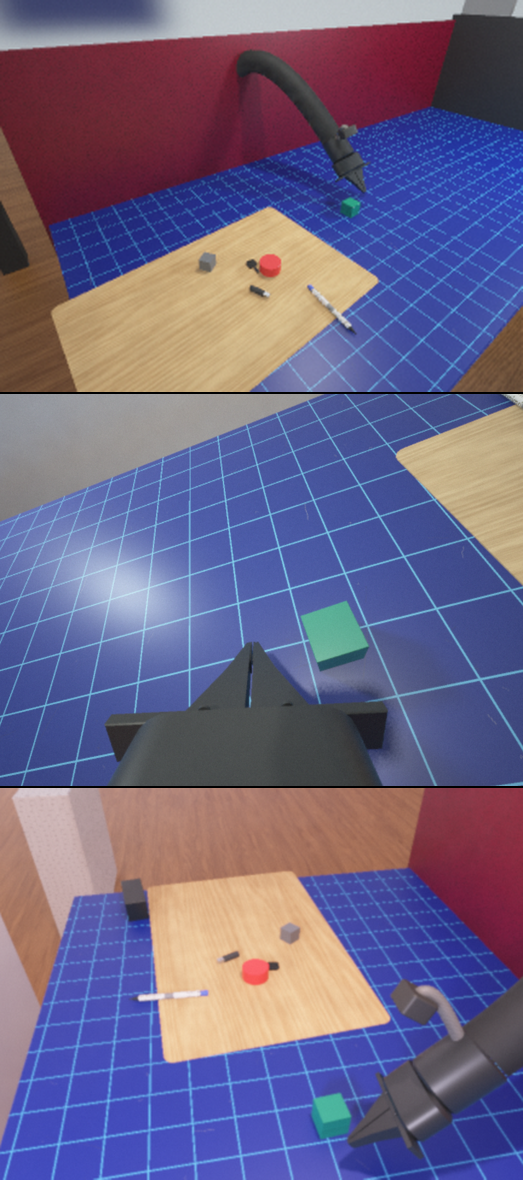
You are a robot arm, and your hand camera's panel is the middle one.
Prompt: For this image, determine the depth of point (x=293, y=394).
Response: 0.541 m.

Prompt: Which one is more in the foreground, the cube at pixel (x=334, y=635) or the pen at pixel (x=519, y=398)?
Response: The cube.

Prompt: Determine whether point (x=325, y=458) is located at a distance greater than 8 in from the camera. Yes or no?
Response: Yes.

